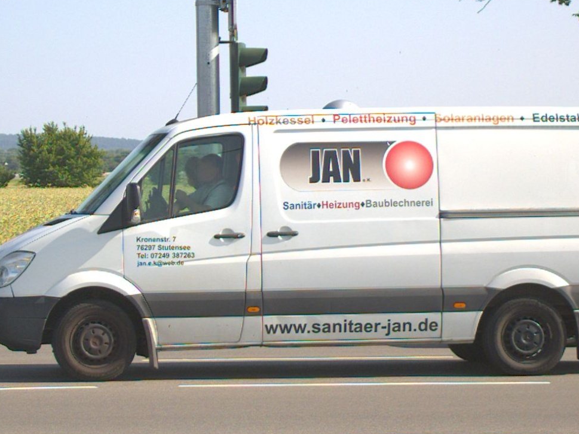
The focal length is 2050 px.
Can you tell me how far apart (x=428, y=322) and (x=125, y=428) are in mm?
4490

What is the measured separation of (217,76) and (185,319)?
7847 mm

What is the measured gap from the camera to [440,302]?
17282 mm

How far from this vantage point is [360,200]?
680 inches

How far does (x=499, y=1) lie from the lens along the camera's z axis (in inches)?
1328

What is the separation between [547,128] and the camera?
57.4 feet

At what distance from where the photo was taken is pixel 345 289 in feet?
56.5

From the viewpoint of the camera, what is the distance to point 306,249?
56.4ft

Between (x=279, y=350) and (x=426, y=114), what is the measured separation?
2.34 meters

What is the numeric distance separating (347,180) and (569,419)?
3.94 m

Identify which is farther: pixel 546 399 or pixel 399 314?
pixel 399 314

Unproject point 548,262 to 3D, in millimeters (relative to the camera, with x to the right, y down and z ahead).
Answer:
(2181, 387, 17409)

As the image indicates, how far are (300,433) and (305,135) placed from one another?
4.60m

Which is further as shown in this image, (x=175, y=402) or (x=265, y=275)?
(x=265, y=275)

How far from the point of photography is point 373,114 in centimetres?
1737

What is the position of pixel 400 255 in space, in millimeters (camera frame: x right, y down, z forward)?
(928, 326, 17261)

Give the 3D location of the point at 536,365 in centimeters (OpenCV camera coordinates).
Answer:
(209, 125, 1747)

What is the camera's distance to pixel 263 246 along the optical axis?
17.2m

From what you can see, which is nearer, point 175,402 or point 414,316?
point 175,402

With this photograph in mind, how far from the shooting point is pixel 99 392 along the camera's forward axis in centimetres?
1606

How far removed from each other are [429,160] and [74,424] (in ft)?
16.1
